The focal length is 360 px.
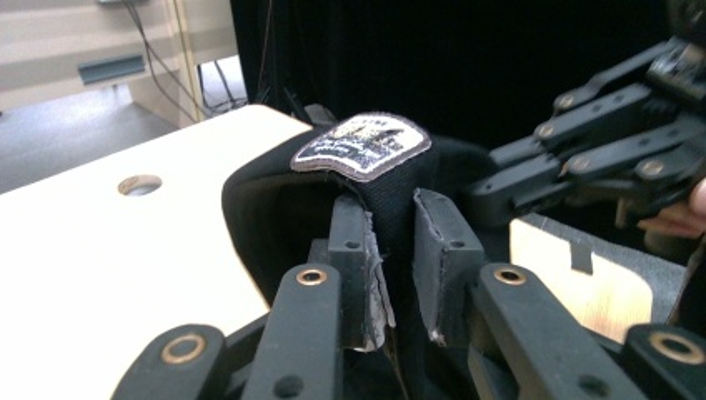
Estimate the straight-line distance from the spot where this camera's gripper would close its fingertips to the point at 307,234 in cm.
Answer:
4.3

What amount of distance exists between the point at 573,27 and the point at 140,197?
1.002 metres

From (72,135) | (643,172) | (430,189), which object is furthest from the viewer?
(72,135)

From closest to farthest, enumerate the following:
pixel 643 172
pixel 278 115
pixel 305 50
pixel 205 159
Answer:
pixel 643 172 → pixel 205 159 → pixel 278 115 → pixel 305 50

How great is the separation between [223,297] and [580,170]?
28.0 centimetres

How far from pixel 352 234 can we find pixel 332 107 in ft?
4.839

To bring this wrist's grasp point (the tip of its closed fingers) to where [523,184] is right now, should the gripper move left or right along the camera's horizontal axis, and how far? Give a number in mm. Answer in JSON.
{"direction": "right", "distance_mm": 58}

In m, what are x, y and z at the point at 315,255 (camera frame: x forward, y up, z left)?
(0.083, -0.013, 0.009)

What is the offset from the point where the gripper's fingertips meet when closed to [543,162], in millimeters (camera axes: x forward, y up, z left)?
(32, 23, -67)

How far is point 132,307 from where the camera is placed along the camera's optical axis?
11.66 inches

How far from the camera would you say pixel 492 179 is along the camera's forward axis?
15.0cm

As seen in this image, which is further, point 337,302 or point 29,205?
point 29,205

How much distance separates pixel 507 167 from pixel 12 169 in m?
1.783

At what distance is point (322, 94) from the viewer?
150.1cm

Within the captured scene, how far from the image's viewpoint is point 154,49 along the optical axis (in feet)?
4.214

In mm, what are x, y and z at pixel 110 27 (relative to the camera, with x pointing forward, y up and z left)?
(1165, 562, 789)

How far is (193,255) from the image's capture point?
0.345 metres

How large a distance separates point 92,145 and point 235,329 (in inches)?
62.87

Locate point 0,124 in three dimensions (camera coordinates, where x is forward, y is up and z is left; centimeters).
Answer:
(157.4, 33.3, 154.3)

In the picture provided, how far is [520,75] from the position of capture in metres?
1.005

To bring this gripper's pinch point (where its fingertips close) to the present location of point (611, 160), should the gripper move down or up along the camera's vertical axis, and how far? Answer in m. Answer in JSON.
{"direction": "up", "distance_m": 0.022}

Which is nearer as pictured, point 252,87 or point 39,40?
point 39,40

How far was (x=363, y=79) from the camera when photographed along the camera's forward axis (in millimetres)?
1340

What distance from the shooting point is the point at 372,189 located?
0.302ft

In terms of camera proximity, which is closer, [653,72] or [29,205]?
[653,72]

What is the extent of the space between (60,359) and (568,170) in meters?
0.343

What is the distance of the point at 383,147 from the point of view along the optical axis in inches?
3.95
